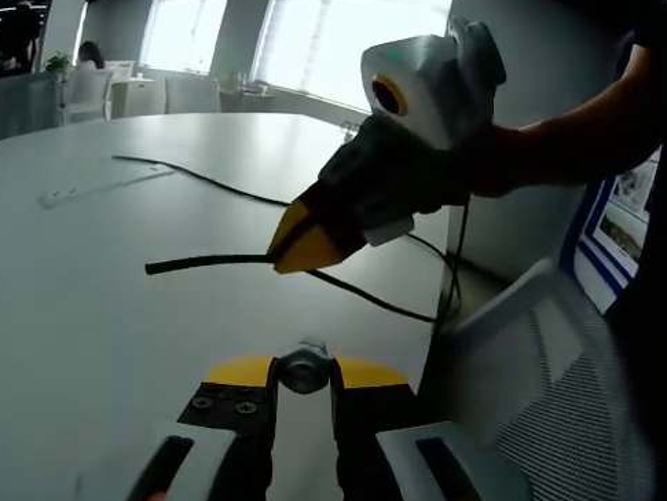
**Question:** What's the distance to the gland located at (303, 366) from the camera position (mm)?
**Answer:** 117 millimeters.

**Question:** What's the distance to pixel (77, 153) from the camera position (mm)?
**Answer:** 480 millimeters.

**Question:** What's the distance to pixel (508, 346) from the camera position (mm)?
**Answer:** 286 millimeters.

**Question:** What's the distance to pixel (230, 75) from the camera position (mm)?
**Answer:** 2648 millimeters.

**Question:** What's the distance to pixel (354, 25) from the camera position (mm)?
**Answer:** 2046 millimeters.

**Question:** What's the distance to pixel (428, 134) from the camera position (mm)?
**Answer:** 146 millimeters.

